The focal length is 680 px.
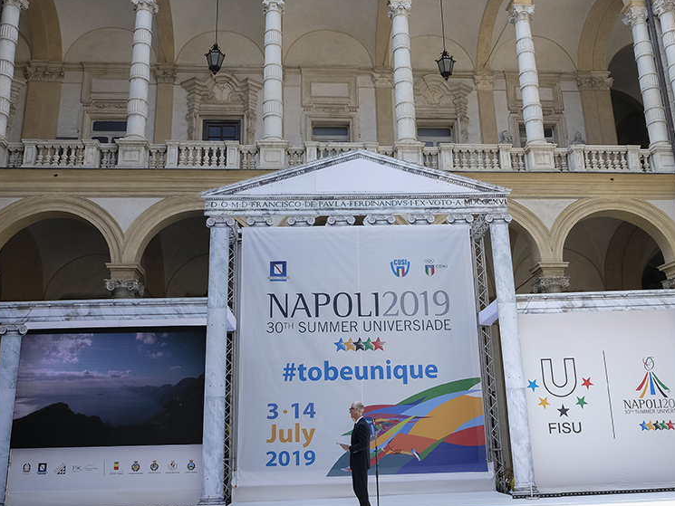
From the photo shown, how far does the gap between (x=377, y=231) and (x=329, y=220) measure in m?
0.76

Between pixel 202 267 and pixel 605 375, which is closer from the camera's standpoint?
pixel 605 375

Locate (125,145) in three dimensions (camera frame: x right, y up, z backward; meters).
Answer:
(-4.28, 2.18, -13.87)

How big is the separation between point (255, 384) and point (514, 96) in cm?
1240

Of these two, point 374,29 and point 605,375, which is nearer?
point 605,375

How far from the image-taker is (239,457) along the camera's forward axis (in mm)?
9469

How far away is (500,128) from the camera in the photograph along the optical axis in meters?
18.2

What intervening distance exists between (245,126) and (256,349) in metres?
9.34

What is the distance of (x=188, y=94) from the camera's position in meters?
17.9

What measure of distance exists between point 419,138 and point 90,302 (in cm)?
1106

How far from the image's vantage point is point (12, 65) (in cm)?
1421

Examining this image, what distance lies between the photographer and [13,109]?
55.9 ft

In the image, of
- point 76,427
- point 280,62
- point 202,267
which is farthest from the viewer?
point 202,267

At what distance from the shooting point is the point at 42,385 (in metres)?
9.78

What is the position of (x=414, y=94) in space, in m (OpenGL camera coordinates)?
(2.10, 4.32, -18.39)

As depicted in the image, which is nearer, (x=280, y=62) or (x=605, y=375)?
(x=605, y=375)

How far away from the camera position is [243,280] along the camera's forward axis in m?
10.1

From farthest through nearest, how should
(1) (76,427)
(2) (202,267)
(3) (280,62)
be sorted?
1. (2) (202,267)
2. (3) (280,62)
3. (1) (76,427)

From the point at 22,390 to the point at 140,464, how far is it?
204cm

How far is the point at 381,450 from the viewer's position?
9.52m

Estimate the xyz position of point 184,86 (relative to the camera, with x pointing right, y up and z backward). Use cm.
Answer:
(-403, 440, -1802)

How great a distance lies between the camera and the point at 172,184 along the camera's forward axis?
13.5m

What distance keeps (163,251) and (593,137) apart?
11.6m
